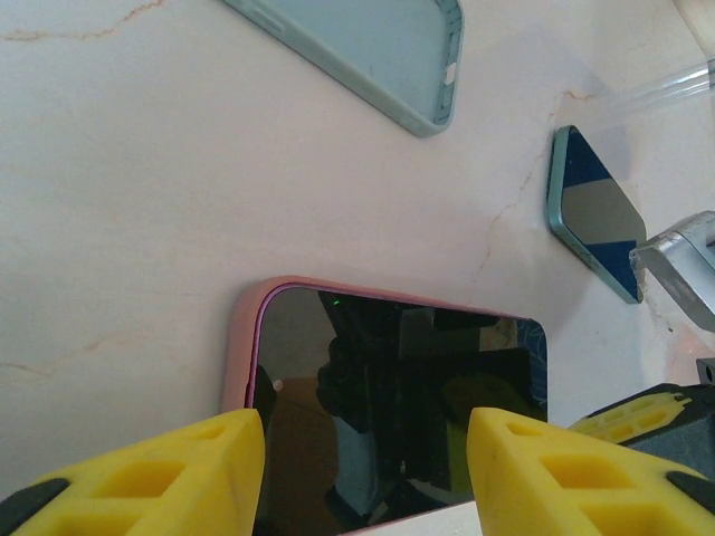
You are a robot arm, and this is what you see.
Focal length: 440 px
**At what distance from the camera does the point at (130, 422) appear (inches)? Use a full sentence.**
The distance from the camera to the point at (130, 422) is 4.1 in.

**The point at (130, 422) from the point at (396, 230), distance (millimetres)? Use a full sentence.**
distance from the point at (130, 422) to the point at (396, 230) is roughly 109 mm

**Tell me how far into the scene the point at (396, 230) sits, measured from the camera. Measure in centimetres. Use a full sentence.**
The point at (396, 230) sits 17.1 cm from the camera.

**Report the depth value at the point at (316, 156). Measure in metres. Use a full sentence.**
From the lens, the point at (316, 156) is about 0.149 m away.

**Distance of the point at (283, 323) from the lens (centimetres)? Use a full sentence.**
Measured from the camera, the point at (283, 323) is 12.0 cm away.

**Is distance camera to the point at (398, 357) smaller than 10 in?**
Yep.

